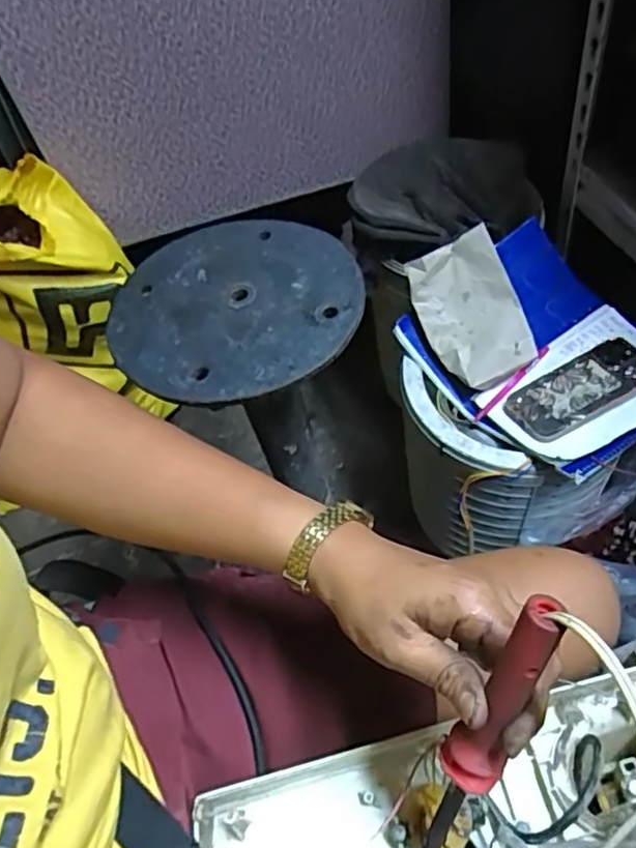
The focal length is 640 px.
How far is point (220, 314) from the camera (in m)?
0.540
